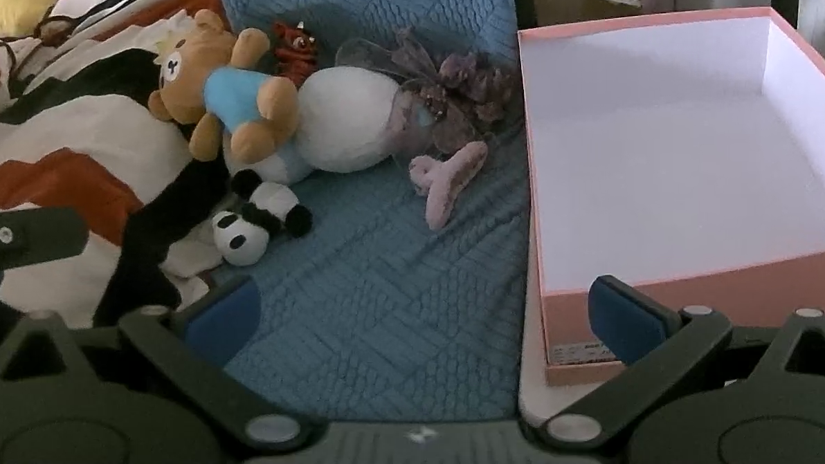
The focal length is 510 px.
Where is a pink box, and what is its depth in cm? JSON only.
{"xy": [702, 159], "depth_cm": 42.3}
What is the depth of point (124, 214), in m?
0.401
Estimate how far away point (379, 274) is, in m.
0.425
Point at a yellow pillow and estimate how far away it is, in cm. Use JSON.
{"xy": [7, 9], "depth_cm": 83.6}
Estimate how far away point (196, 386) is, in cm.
6.5
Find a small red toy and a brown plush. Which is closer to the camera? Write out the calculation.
Small red toy: at (295, 50), depth ≈ 51.0 cm
Brown plush: at (207, 50), depth ≈ 46.1 cm
Comparison: 46.1 < 51.0
Closer to the camera: brown plush
